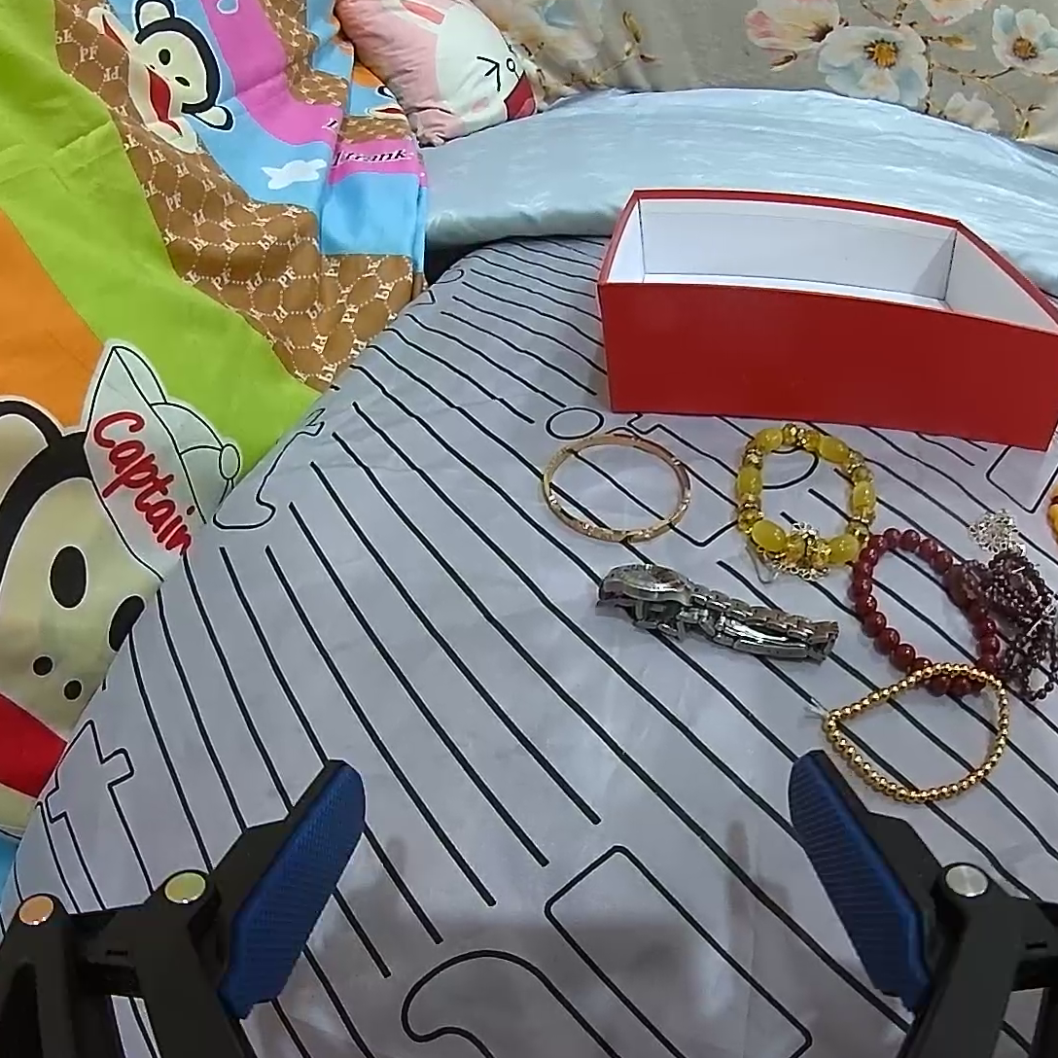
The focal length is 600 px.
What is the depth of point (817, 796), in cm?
10.0
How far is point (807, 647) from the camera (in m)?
0.18
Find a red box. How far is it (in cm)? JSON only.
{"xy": [840, 362], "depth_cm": 22.2}
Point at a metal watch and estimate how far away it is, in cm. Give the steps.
Pixel: (719, 617)
Edge pixels: (601, 580), (827, 654)
Apparent size = √((827 - 601)² + (654 - 580)²) = 238 px
Physical size ≈ 7.8 cm
Depth = focal length × physical size / apparent size = 600 × 7.8 / 238 = 19.7 cm
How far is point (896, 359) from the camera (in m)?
0.21
